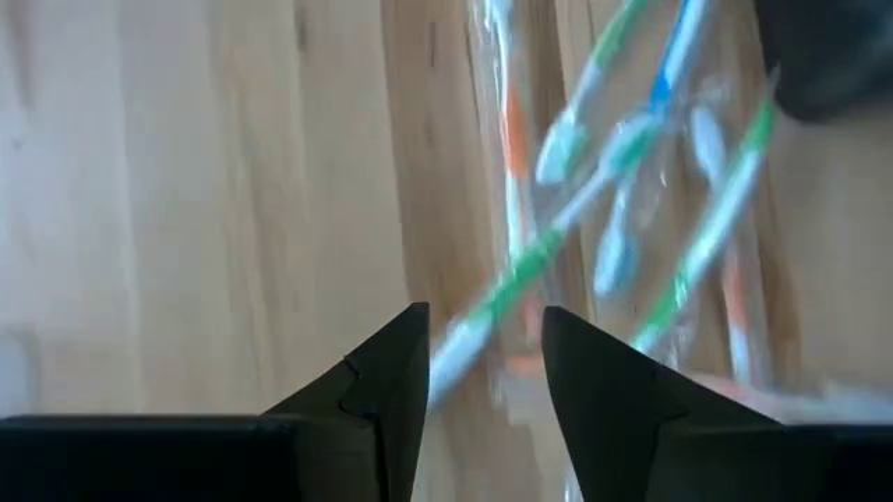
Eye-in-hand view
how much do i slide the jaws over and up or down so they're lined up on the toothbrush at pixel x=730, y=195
Roughly 12.6 cm right and 0.8 cm up.
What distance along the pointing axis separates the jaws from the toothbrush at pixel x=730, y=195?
Still 11.9 cm.
